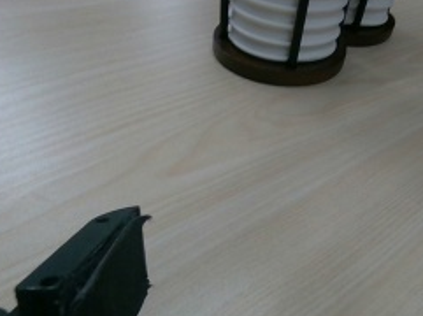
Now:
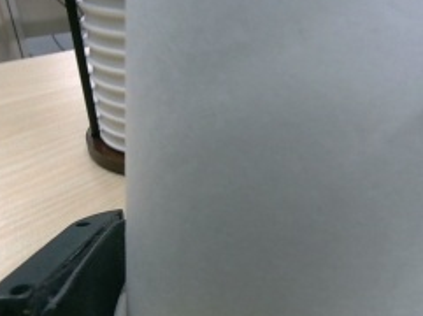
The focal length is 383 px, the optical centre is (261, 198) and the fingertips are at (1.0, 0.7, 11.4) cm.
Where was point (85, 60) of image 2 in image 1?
out of view
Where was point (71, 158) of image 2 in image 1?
[195, 58]
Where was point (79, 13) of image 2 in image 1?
out of view
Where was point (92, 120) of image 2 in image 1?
[223, 19]
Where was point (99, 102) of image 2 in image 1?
out of view
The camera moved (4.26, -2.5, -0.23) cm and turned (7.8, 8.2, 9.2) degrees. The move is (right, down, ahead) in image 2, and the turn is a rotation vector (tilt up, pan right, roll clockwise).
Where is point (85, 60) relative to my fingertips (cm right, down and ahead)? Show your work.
Same point in image 1: out of view, so can't triangulate
Depth by eye ≈ 26.5 cm
Right of the camera ≈ -12.3 cm
Down from the camera ≈ -9.7 cm
Offset = (right, down, depth) − fingertips = (-12.3, -9.7, 26.5) − (1.0, 0.7, 11.4) = (-13.3, -10.4, 15.1) cm
If I closed now, would that point be between the fingertips? no
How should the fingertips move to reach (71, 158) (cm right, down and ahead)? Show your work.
Same point in image 1: (195, 58)
Lens distortion: small
With the camera's turn undone = (195, 58) rotated by (-7.8, -8.2, -9.2) degrees = (123, 127)
Shift in x = 123 − 71 = 52 px
Pixels from centre = 123 − 261 = -138 px
Depth = (focal length × move right − pixels from centre × move ahead) / shift = (383 × 4.26 − (-138) × (-0.23)) / 52 = (1631.58 − 31.74) / 52 = 1599.84 / 52 = 30.8 cm
Right of the camera = (x − centre x) × depth / focal length = (71 − 261) × 30.8 / 383 = -15.3 cm
Down from the camera = (y − centre y) × depth / focal length = (158 − 198) × 30.8 / 383 = -3.2 cm
Offset = (right, down, depth) − fingertips = (-15.3, -3.2, 30.8) − (1.0, 0.7, 11.4) = (-16.3, -3.9, 19.4) cm
If I closed now, would that point be between the fingertips? no
